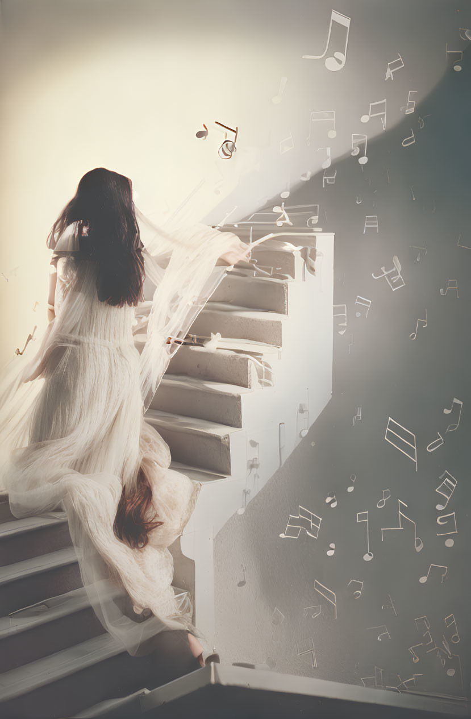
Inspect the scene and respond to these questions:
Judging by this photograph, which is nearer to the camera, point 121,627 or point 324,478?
point 121,627

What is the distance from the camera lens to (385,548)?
244 cm

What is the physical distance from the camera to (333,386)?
2318mm

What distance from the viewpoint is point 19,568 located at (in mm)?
1843

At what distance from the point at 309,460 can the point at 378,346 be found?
49cm

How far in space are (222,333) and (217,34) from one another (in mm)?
945

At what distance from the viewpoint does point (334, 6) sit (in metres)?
2.16

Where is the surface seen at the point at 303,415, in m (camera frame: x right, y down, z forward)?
(0.24, 0.19, 2.23)

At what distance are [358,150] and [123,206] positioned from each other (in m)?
0.90

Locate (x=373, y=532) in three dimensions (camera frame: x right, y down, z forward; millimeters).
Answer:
(518, 648, 2426)

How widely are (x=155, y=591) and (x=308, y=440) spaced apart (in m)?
0.74

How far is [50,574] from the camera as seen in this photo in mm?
1841

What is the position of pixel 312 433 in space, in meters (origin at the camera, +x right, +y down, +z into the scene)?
(0.27, 0.26, 2.29)

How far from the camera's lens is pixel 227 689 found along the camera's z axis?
2.12 metres

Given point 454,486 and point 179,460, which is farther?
point 454,486

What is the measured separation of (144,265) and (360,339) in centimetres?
87

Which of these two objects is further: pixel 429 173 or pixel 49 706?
pixel 429 173

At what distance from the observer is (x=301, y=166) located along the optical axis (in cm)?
216

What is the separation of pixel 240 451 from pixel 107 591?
0.57m

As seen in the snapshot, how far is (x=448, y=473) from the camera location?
250 cm

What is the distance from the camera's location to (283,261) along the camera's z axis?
211 centimetres
